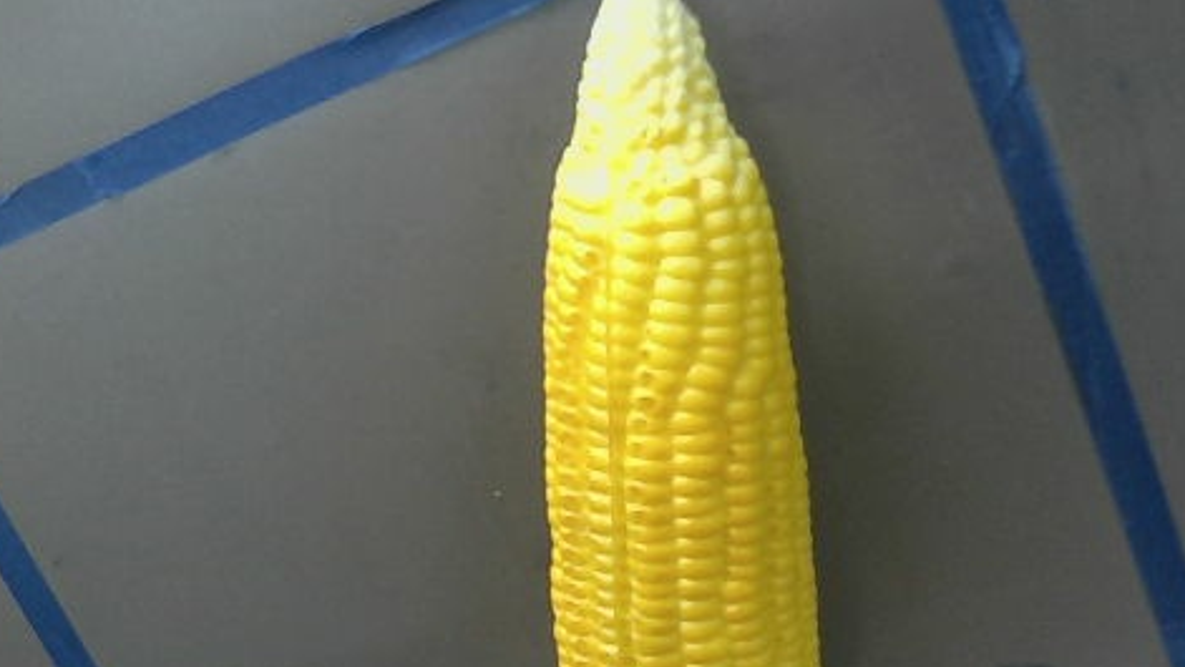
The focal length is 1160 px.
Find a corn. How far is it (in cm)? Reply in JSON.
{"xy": [680, 519], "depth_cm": 20.2}
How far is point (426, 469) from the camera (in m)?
0.26
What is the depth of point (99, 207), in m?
0.24
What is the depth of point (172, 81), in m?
0.24
